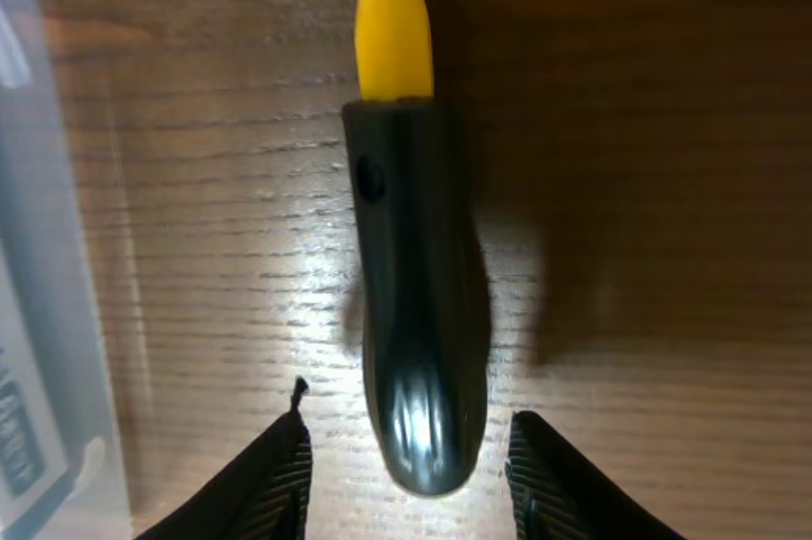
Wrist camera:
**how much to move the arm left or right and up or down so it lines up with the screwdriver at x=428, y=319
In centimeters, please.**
0 cm to the right, 3 cm up

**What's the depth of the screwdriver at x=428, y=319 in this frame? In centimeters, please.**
8 cm

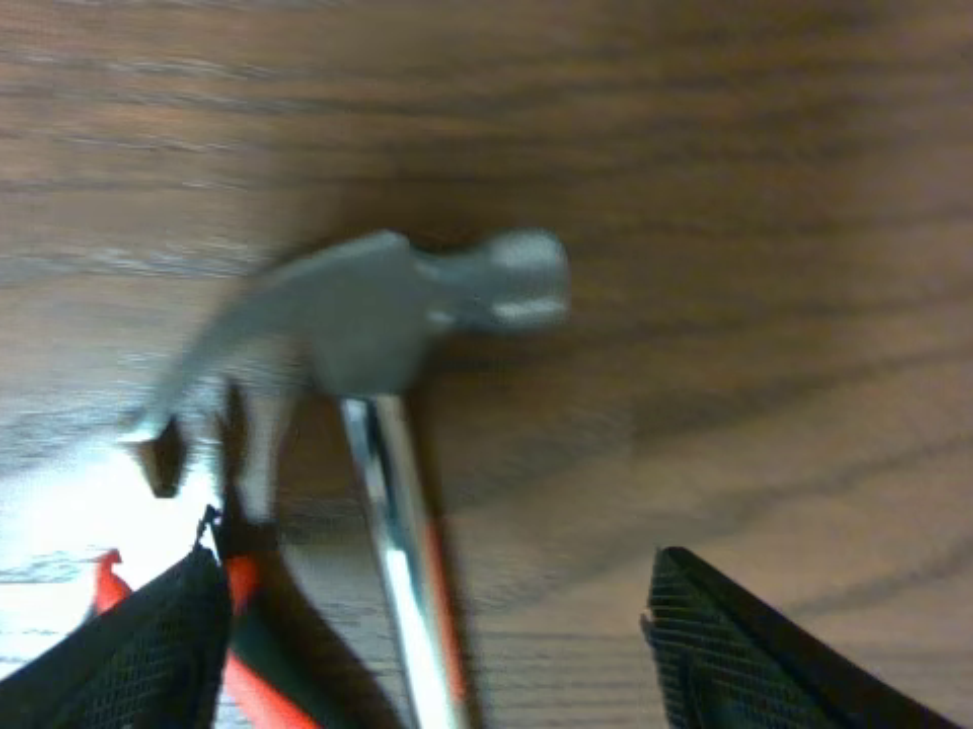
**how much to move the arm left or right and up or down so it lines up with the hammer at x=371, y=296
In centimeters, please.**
1 cm to the left, 4 cm up

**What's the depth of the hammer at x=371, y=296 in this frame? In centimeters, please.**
11 cm

